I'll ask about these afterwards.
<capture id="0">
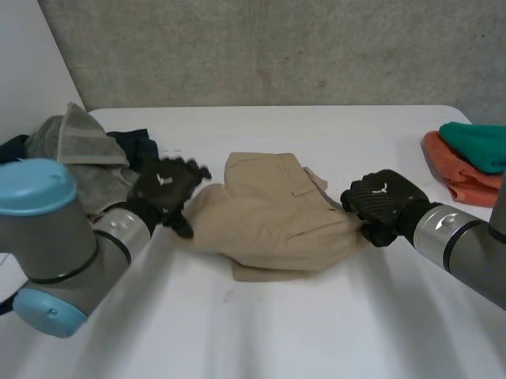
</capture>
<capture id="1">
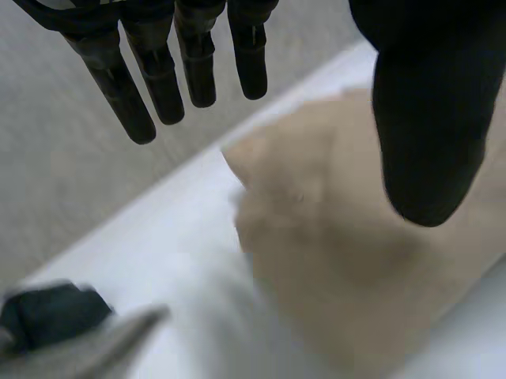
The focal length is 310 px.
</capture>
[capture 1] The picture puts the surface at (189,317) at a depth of 25 cm.
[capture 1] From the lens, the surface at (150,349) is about 24 cm away.
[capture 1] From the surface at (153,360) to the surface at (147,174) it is 45 cm.
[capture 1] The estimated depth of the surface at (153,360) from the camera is 23 cm.
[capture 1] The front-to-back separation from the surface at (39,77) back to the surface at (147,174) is 13 cm.
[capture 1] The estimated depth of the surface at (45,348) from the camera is 27 cm.
